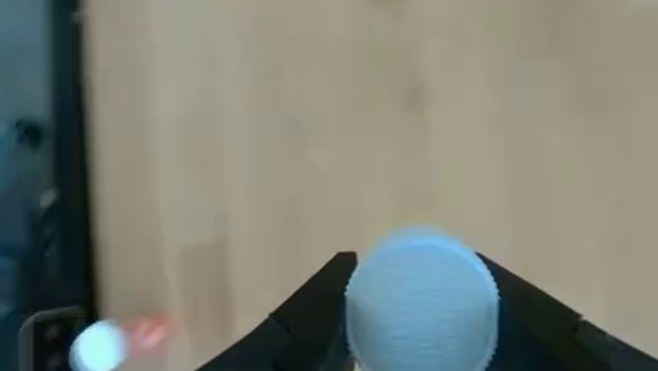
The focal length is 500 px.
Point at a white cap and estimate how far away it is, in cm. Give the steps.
Pixel: (99, 351)
Endpoints: (71, 347), (127, 347)
Size in pixels = 127 − 71 = 56 px
Real size ≈ 3.0 cm
Depth = focal length × real size ÷ size in pixels = 500 × 3.0 ÷ 56 = 26.8 cm
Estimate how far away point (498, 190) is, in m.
0.317
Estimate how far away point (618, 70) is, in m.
0.316
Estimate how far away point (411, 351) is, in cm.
8.3
